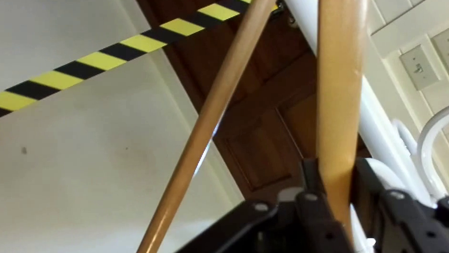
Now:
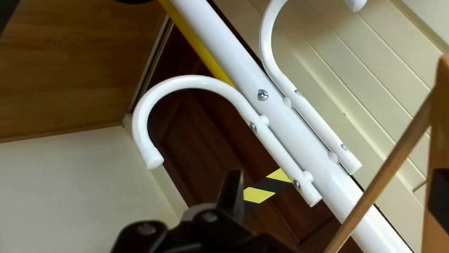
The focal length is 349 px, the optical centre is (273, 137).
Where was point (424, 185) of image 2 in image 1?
[381, 28]
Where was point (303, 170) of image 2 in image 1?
out of view
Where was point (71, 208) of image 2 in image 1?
[37, 25]
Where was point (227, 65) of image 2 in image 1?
out of view
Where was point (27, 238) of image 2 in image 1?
out of view
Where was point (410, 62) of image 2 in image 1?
out of view
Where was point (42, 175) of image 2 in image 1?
out of view
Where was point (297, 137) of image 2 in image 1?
out of view
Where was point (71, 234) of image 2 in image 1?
[40, 50]
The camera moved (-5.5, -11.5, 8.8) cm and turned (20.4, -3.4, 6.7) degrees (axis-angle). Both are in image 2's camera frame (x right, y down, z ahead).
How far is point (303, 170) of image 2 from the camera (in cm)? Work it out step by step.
Match in image 1: out of view, so can't triangulate
Depth: about 36.9 cm
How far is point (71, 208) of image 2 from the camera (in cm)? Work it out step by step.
Match in image 1: (37, 25)
Lens distortion: small
With the camera's turn undone = (37, 25) rotated by (-20.4, 3.4, -6.7) degrees = (70, 179)
Disparity in y = 179 - 208 = -29 px
Pixels from centre = 179 - 137 = 42 px
Depth = (focal length * move down - pixels from centre * move ahead) / disparity = (349 * (-11.5) - 42 * 8.8) / (-29) = (-4013.5 - 369.6) / (-29) = -4383.1 / (-29) = 151.1 cm
